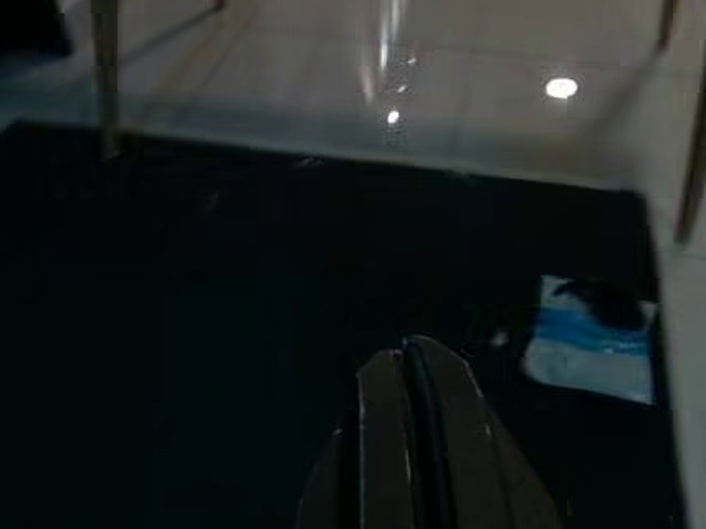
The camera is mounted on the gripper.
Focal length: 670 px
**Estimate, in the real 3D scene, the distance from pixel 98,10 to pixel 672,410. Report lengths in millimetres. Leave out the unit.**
1039

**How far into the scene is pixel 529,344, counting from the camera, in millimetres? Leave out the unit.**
956

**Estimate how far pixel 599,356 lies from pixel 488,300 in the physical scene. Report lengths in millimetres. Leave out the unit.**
176

